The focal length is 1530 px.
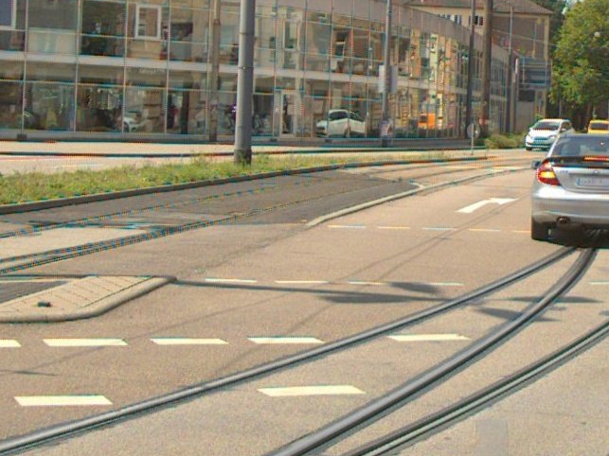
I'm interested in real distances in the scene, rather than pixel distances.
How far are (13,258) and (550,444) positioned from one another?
27.7 ft

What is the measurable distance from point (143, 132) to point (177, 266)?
174ft

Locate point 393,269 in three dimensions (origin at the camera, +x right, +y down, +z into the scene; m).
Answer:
(0.87, 0.39, 15.08)

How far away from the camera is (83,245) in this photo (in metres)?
16.2

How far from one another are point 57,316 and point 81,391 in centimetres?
263

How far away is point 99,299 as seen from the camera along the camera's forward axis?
37.6 feet

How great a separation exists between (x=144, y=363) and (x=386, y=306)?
328cm

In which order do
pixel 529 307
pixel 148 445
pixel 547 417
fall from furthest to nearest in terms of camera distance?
pixel 529 307 → pixel 547 417 → pixel 148 445

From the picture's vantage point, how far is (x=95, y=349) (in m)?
9.71

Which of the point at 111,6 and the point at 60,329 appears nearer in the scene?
the point at 60,329

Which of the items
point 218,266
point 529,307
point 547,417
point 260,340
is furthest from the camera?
point 218,266

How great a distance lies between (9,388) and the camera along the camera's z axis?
8.36 metres

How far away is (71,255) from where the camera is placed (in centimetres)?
1516

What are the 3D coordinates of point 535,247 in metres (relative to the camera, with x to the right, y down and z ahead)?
(2.71, 0.22, 17.89)

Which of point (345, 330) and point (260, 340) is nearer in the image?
point (260, 340)

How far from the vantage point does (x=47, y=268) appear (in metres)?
13.8

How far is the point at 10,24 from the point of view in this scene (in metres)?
63.4

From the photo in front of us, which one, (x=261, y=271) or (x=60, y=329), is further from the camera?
(x=261, y=271)

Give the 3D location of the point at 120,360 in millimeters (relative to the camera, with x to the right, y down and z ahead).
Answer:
(-1096, 755, 9336)

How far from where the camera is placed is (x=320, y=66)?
74.9 metres

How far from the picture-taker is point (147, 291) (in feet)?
40.3

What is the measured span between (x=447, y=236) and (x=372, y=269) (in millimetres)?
4102

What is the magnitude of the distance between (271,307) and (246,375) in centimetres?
284
